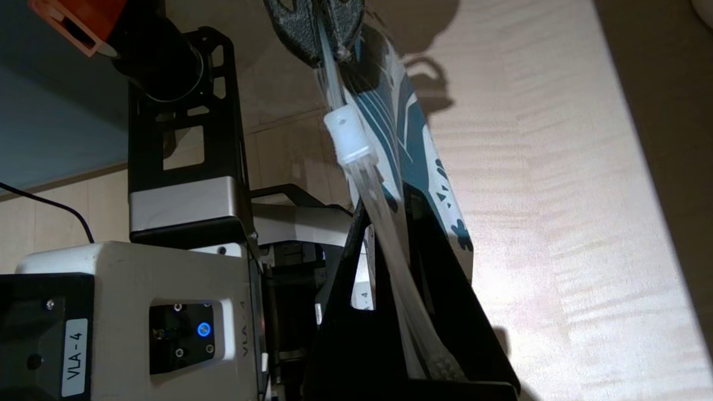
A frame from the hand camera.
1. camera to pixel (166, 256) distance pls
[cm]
31
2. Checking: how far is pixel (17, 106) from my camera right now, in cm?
94
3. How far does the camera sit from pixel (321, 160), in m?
1.16
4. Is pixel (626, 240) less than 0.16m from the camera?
No.
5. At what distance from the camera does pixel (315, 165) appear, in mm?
1156
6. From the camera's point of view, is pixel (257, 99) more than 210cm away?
No.
